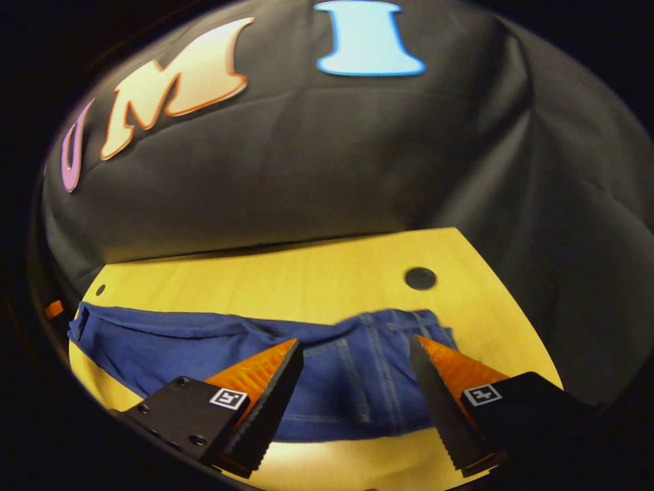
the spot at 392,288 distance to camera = 0.337 metres
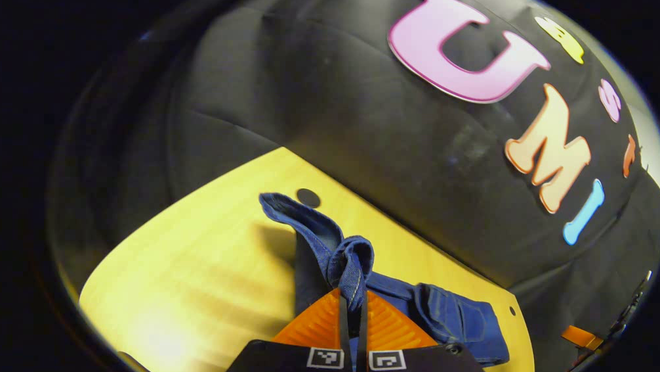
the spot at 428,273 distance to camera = 0.391 metres
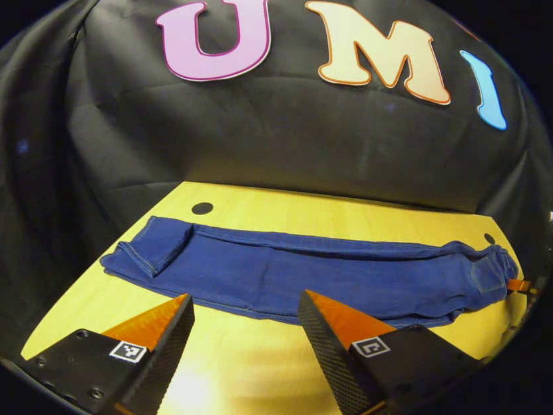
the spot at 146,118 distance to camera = 0.466 metres
